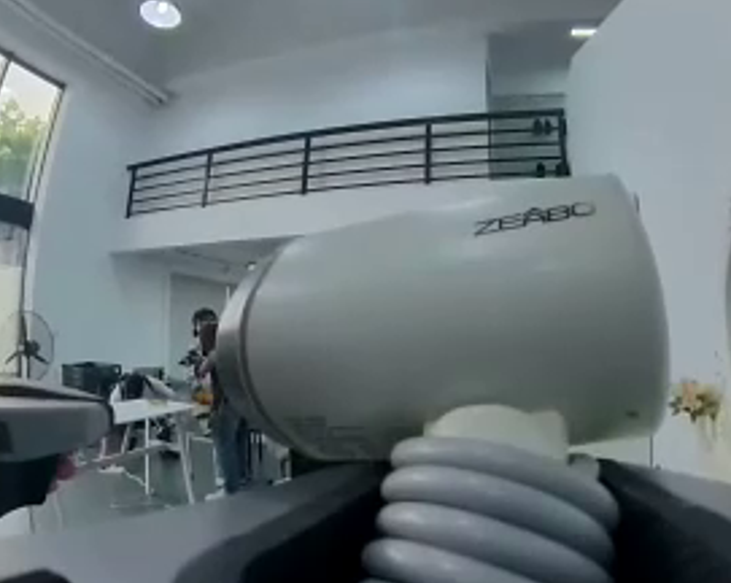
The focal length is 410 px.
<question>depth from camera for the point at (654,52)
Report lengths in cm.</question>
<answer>It's roughly 118.5 centimetres from the lens.</answer>
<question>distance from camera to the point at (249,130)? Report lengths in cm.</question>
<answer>Somewhere near 528.4 centimetres.</answer>
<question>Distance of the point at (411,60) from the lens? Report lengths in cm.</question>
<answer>It's roughly 464.6 centimetres from the lens.</answer>
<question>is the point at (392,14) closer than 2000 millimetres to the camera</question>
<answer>No.</answer>
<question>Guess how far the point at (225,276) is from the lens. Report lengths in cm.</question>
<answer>Roughly 663.0 centimetres from the viewpoint.</answer>
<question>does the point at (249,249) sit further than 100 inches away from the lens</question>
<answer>Yes.</answer>
